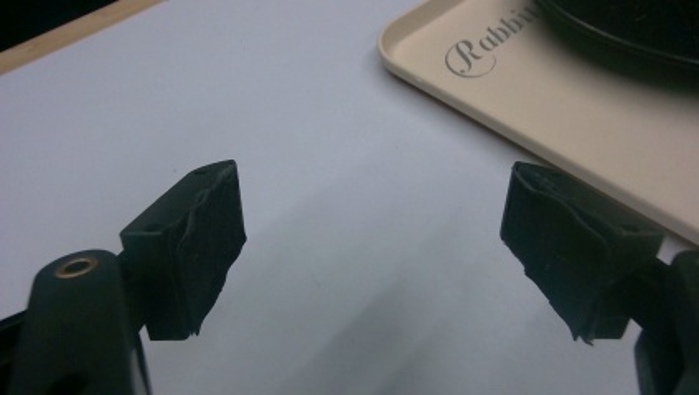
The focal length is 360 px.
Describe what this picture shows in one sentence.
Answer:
Two gripper fingers are held open above a pale, smooth surface, with part of a tray holding a dark round-edged object at the upper right.
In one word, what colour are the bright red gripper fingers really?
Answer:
Black
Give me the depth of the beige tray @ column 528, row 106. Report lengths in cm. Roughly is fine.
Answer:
19 cm
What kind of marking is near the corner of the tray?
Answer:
Dark decorative lettering
